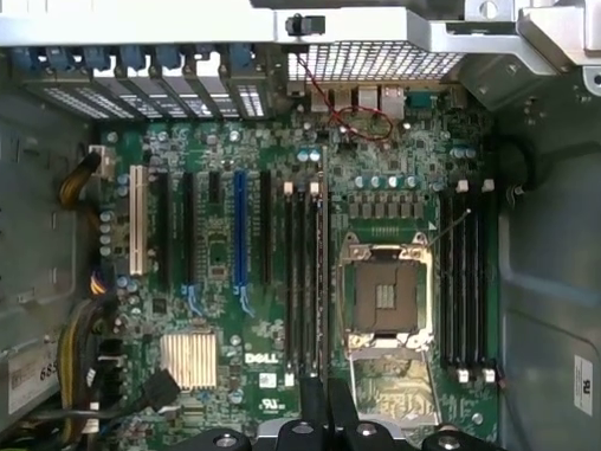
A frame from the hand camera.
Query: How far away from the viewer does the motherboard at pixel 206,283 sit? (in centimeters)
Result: approximately 37.8 cm
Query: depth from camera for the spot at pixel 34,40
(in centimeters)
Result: approximately 22.3 cm
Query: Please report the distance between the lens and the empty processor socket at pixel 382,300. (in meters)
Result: approximately 0.379 m
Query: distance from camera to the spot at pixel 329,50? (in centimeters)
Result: approximately 28.3 cm
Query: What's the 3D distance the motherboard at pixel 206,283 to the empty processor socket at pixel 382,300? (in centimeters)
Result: approximately 14.3 cm
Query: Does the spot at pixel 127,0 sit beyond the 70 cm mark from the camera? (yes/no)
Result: no
